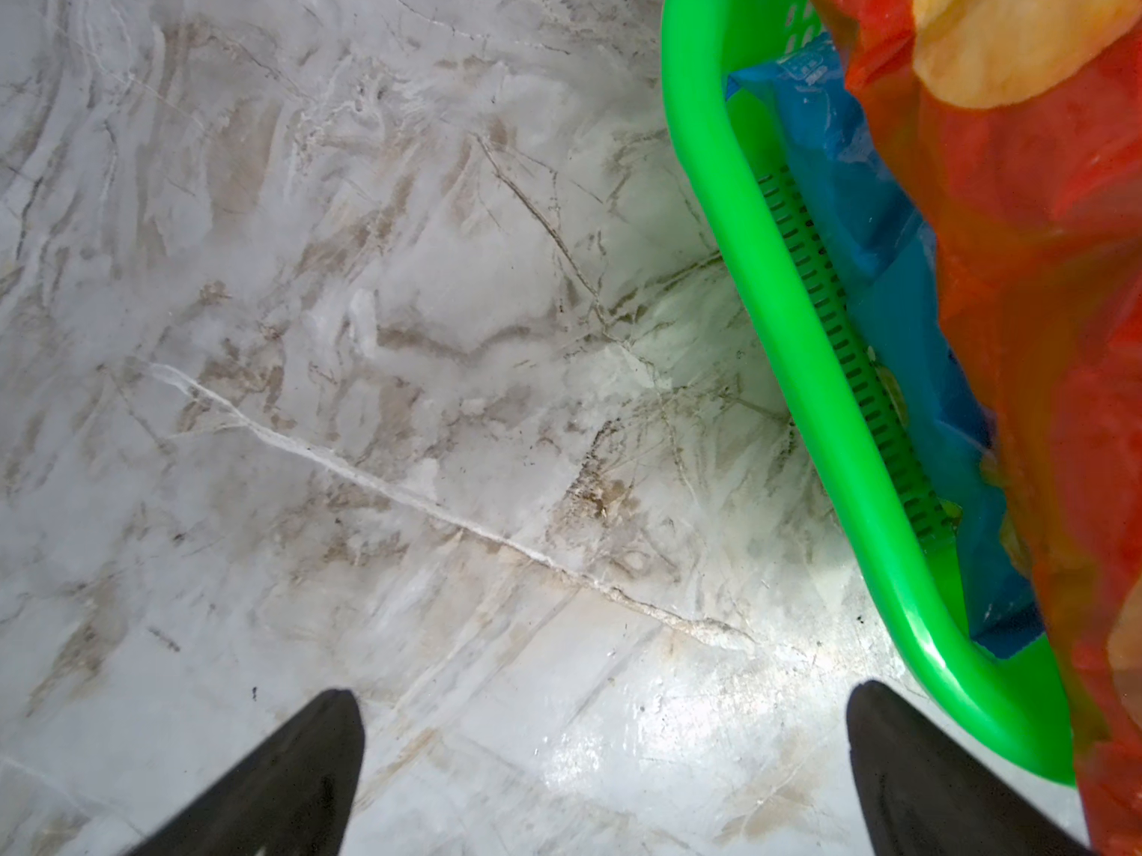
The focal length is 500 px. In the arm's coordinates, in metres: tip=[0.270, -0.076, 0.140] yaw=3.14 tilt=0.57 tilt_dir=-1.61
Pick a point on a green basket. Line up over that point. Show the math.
Green basket: pixel (738, 15)
Going straight down, the gripper lands at: (598, 570)
Gap right in the picture ~ 0.044 m
Gap up in the picture ~ 0.172 m
Picture right, in the arm's axes = (cos(yaw), sin(yaw)) = (cos(3.14), sin(3.14)) = (-1.000, 0.002)
Picture up, in the arm's axes = (-sin(yaw), cos(yaw)) = (-0.002, -1.000)
Move = gap right * picture right + gap up * picture up = 0.044 * (-1.000, 0.002) + 0.172 * (-0.002, -1.000) = (-0.044, -0.172) m
New position = tip + move = (0.270, -0.076) + (-0.044, -0.172) = (0.226, -0.248) m
Distance to move = sqrt((-0.044)**2 + (-0.172)**2) = 0.178 m
Lined up before the move (within 0.02 m)? 0.178 >= 0.02, so no
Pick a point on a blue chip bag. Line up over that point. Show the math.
Blue chip bag: pixel (878, 240)
Going straight down, the gripper lands at: (598, 570)
Gap right in the picture ~ 0.090 m
Gap up in the picture ~ 0.109 m
Picture right, in the arm's axes = (cos(yaw), sin(yaw)) = (cos(3.14), sin(3.14)) = (-1.000, 0.002)
Picture up, in the arm's axes = (-sin(yaw), cos(yaw)) = (-0.002, -1.000)
Move = gap right * picture right + gap up * picture up = 0.090 * (-1.000, 0.002) + 0.109 * (-0.002, -1.000) = (-0.090, -0.109) m
New position = tip + move = (0.270, -0.076) + (-0.090, -0.109) = (0.180, -0.185) m
Distance to move = sqrt((-0.090)**2 + (-0.109)**2) = 0.141 m
Lined up before the move (within 0.02 m)? 0.141 >= 0.02, so no
